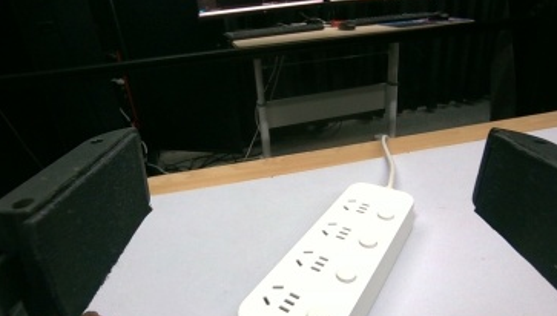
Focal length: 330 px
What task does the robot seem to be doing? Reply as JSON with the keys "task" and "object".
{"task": "reaching toward an object on the table, perhaps to grasp it or plug something in", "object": "white power strip"}

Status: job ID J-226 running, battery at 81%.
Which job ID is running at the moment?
J-226

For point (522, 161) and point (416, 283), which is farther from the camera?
Point (416, 283).

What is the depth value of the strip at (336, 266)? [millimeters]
Roughly 259 millimeters.

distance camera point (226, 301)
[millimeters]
Roughly 273 millimeters.

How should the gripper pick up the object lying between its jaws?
Grip its long sides gently, minding the cord.

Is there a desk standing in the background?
Yes, there is.

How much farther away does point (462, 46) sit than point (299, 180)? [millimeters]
Roughly 2095 millimeters.

